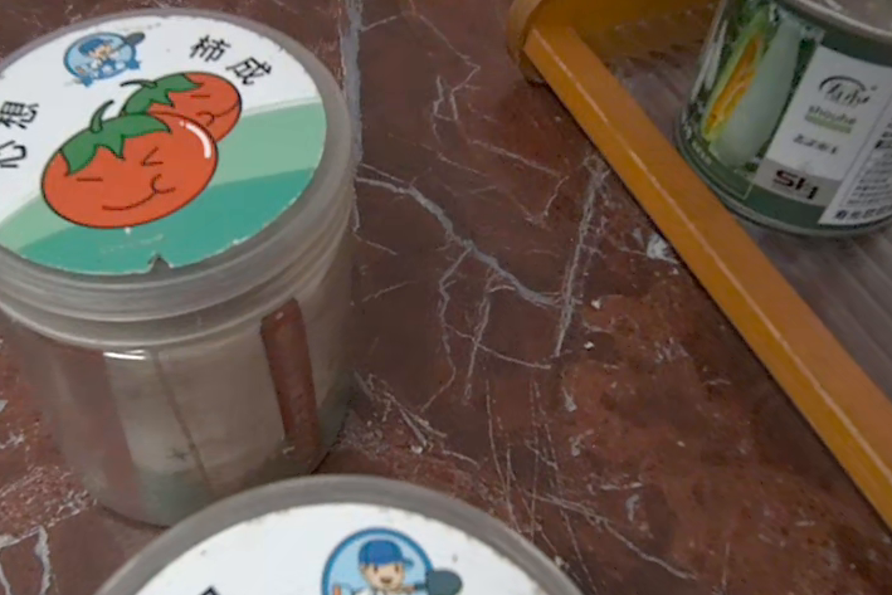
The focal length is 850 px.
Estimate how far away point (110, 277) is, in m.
0.151
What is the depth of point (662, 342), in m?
0.250
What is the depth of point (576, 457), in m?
0.228
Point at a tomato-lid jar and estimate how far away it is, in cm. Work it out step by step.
Location: (146, 154)
Edge pixels: (4, 319), (351, 186)
Size in the image = sqrt((351 - 4)^2 + (319 - 186)^2) = 372 px
True size ≈ 7.0 cm
Distance from the camera = focal length * true size / size in the image = 850 * 7.0 / 372 = 16.0 cm
